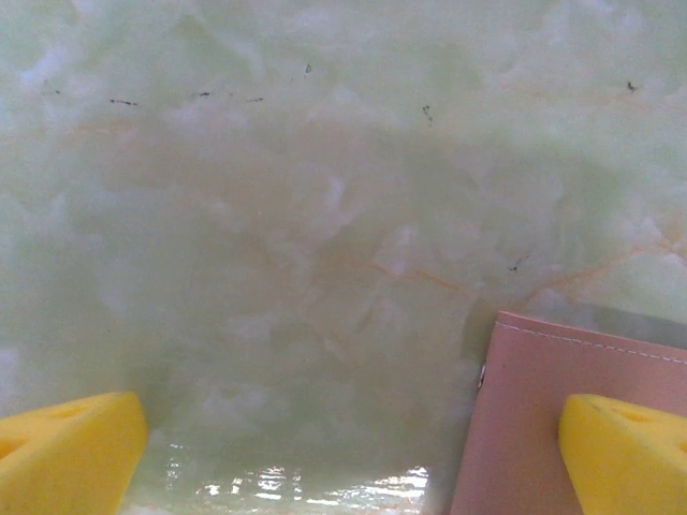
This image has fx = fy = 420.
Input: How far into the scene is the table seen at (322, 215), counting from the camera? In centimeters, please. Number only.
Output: 9.7
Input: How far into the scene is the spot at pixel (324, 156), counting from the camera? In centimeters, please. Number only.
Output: 9.6
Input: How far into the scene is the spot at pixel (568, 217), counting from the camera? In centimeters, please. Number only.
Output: 10.4
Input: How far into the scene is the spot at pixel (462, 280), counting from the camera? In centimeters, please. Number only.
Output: 10.2
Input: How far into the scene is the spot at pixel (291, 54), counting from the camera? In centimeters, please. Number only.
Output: 9.4
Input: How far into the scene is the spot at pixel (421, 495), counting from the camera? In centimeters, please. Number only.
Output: 10.3
